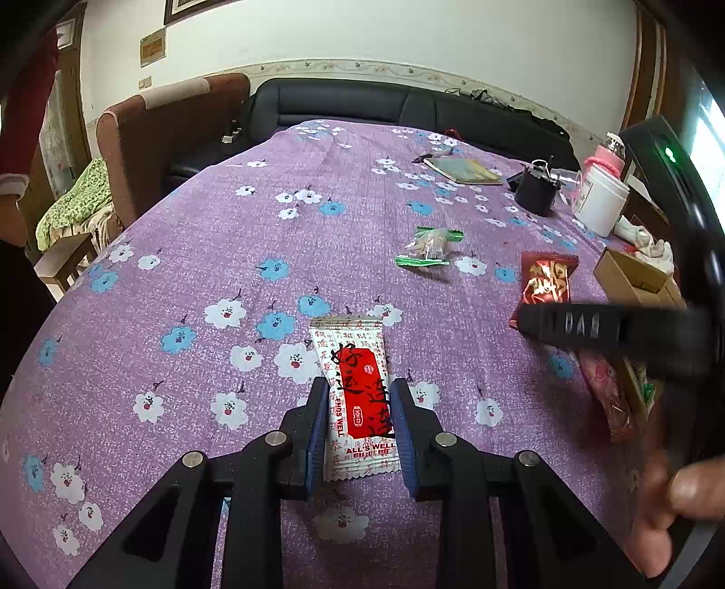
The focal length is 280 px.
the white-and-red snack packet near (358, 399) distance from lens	0.117 metres.
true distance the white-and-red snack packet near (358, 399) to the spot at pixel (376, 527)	0.059 metres.
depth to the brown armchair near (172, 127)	0.816 metres.
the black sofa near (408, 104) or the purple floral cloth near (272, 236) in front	The purple floral cloth.
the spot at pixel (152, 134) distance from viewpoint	0.732 metres.
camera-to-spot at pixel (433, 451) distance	0.075 metres.
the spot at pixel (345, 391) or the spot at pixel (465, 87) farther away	The spot at pixel (465, 87).
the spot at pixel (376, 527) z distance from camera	0.090 metres.
